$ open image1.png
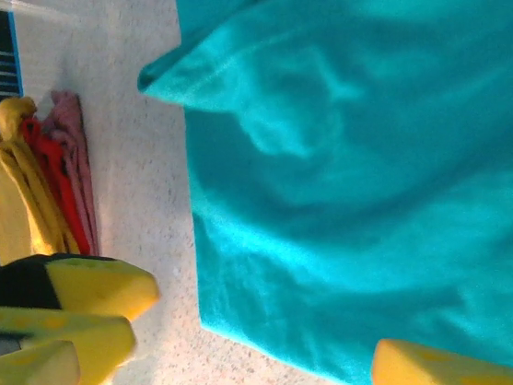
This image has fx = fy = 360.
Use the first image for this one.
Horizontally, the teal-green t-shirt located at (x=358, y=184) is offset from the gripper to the right.
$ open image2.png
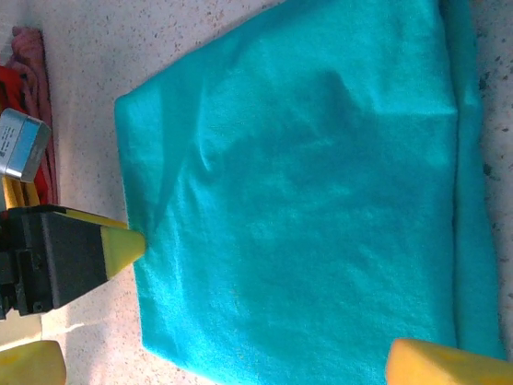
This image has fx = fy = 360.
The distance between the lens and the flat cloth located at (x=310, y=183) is 16 cm.
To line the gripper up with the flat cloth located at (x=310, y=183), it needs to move 4 cm to the right.
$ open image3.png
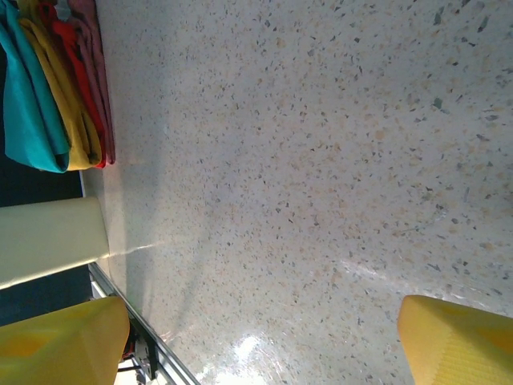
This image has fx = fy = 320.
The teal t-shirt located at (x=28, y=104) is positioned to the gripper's left.
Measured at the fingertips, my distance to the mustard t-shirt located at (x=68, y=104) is 43 cm.
